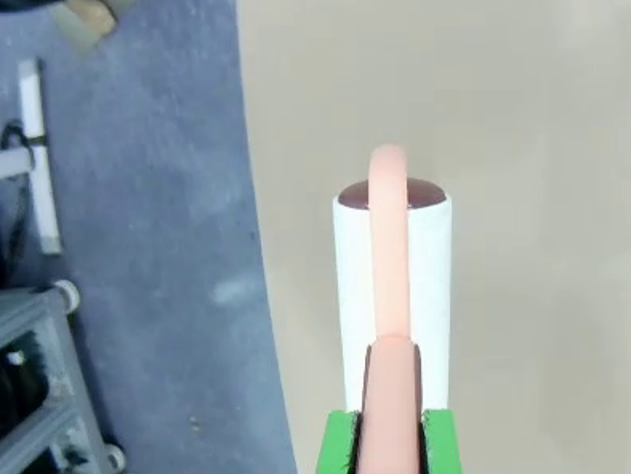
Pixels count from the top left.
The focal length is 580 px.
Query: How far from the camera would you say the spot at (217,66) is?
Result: 1.25 m.
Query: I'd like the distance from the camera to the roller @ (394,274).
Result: Depth: 0.17 m.
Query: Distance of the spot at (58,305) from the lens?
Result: 1.39 m or so.
